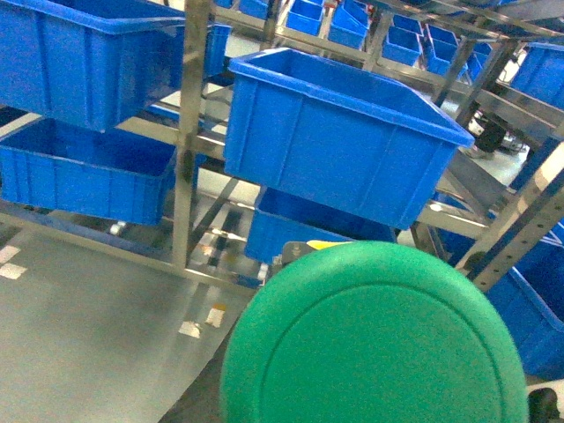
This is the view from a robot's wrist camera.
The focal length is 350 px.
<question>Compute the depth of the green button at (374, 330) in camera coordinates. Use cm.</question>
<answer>7.6 centimeters.</answer>
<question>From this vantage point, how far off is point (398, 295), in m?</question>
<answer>The camera is 0.075 meters from point (398, 295).</answer>
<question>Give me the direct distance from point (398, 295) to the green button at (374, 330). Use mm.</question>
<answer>roughly 9 millimeters</answer>
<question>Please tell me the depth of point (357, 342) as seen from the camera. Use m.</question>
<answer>That's 0.076 meters.</answer>
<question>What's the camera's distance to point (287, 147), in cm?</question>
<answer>It's 53.1 centimeters away.</answer>
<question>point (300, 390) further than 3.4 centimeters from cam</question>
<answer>yes</answer>
